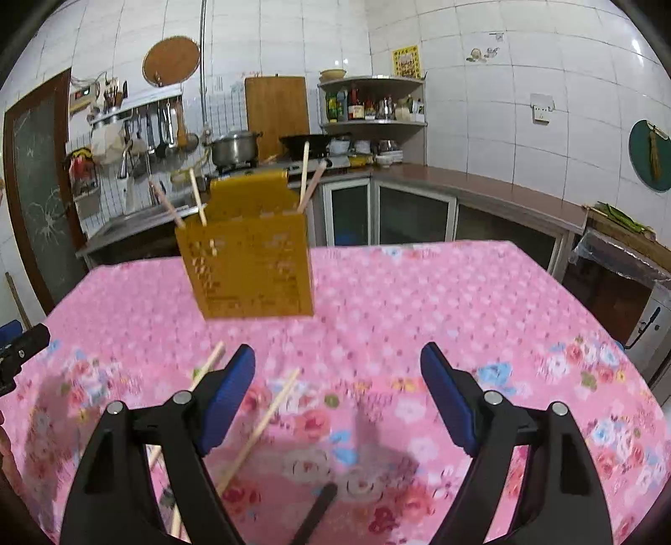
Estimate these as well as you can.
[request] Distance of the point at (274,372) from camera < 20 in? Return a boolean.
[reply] True
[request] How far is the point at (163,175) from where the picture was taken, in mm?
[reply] 1181
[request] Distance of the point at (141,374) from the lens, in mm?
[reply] 222
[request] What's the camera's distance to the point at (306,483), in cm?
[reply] 14.3
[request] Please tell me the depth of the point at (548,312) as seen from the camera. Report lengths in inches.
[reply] 11.0
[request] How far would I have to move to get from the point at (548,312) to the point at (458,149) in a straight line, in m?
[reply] 1.492
